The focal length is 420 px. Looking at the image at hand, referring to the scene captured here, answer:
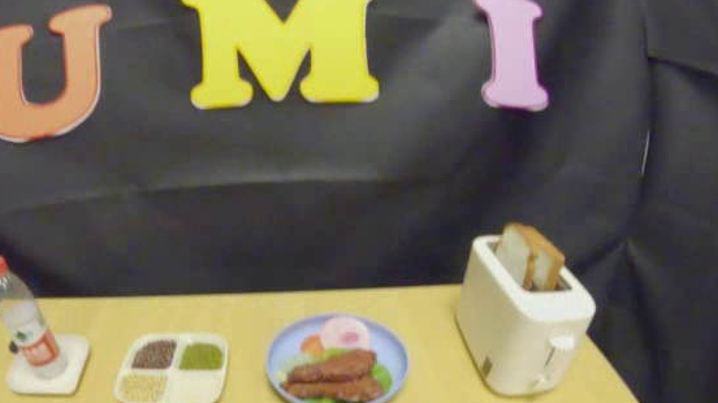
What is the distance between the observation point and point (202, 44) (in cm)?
68.3

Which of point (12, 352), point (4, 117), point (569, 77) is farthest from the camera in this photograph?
point (569, 77)

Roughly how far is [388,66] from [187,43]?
372mm

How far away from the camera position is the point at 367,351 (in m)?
0.565

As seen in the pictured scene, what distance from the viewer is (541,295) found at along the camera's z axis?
49.5cm

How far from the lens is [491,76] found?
82.3cm

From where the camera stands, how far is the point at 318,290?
0.895 metres

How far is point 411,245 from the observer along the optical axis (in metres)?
0.914

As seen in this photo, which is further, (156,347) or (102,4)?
(102,4)

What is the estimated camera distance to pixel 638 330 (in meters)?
0.899

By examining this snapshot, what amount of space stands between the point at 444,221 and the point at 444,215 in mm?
18

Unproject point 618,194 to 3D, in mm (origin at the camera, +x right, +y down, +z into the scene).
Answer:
(692, -65, 957)

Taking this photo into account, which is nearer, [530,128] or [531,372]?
[531,372]

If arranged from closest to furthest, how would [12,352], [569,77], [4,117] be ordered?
1. [12,352]
2. [4,117]
3. [569,77]

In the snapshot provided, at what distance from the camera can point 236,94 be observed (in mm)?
731

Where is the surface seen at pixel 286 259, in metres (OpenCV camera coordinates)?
(-0.150, 0.137, 0.857)

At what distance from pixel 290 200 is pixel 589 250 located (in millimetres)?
790

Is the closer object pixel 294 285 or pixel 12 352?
pixel 12 352

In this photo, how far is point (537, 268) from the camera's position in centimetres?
55.8

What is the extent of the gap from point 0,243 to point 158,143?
0.457m

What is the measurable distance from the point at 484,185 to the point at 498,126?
154 millimetres

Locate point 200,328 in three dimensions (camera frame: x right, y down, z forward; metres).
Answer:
(-0.258, 0.234, 0.623)

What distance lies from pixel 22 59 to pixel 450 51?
0.835 metres
